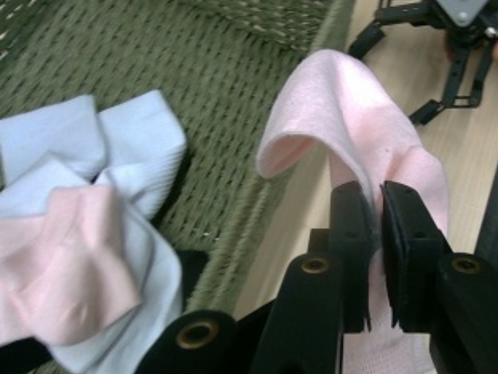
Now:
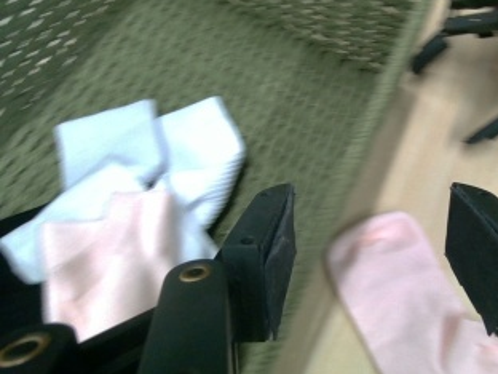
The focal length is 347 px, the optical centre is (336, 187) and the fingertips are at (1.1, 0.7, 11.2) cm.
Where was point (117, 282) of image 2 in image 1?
[61, 272]
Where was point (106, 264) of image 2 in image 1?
[49, 256]
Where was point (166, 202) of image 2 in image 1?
[108, 195]
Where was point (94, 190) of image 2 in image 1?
[36, 186]
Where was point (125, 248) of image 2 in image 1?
[67, 240]
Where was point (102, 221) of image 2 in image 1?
[45, 215]
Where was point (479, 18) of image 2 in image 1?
[409, 8]
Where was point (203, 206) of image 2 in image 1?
[147, 197]
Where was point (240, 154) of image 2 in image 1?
[181, 146]
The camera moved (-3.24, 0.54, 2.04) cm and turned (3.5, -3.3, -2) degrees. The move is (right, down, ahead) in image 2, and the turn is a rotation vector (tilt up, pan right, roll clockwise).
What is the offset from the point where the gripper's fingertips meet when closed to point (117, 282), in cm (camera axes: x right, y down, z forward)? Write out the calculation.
Same point in image 1: (61, 272)
Lens distortion: small
Corrected for the turn = (61, 272) rotated by (-3.5, 3.3, 2) degrees = (85, 282)
Parallax in x = 85 - 117 = -32 px
Pixels from centre = 85 - 336 = -251 px
Depth = (focal length * move right - pixels from centre * move ahead) / parallax = (347 * (-3.24) - (-251) * 2.04) / (-32) = (-1124.28 - (-512.04)) / (-32) = -612.24 / (-32) = 19.1 cm
Right of the camera ~ -12.3 cm
Down from the camera ~ 5.2 cm
From the fingertips = (right, down, depth) - fingertips = (-12.3, 5.2, 19.1) - (1.1, 0.7, 11.2) = (-13.4, 4.5, 7.9) cm
Would closing now pinch that exact spot? no
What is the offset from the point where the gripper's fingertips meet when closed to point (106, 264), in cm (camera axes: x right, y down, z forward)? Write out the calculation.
Same point in image 1: (49, 256)
Lens distortion: small
Corrected for the turn = (49, 256) rotated by (-3.5, 3.3, 2) degrees = (75, 265)
Parallax in x = 75 - 106 = -31 px
Pixels from centre = 75 - 336 = -261 px
Depth = (focal length * move right - pixels from centre * move ahead) / parallax = (347 * (-3.24) - (-261) * 2.04) / (-31) = (-1124.28 - (-532.44)) / (-31) = -591.84 / (-31) = 19.1 cm
Right of the camera ~ -12.9 cm
Down from the camera ~ 4.2 cm
From the fingertips = (right, down, depth) - fingertips = (-12.9, 4.2, 19.1) - (1.1, 0.7, 11.2) = (-14.0, 3.5, 7.9) cm
Would closing now pinch that exact spot? no
